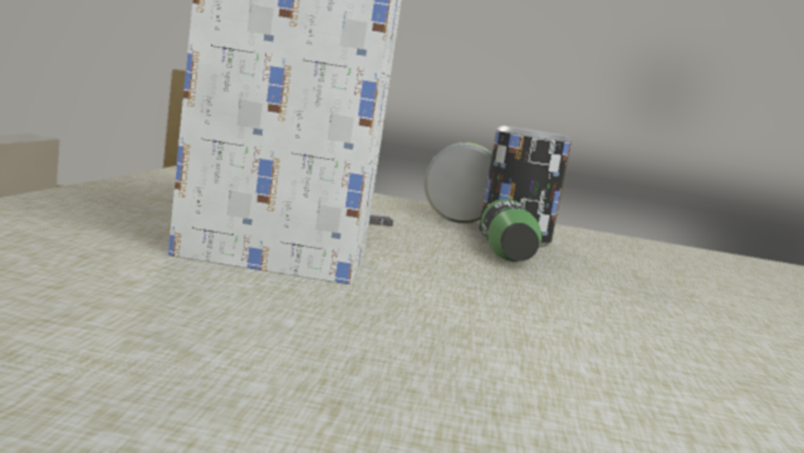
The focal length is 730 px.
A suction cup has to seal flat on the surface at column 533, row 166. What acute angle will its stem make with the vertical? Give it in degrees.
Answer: 90
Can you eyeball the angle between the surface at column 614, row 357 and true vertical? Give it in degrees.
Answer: 90
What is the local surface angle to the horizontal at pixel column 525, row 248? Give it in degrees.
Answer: 90
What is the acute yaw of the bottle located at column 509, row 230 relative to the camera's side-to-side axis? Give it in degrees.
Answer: 90
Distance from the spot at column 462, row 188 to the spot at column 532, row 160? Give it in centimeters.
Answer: 10
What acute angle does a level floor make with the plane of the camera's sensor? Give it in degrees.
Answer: 80
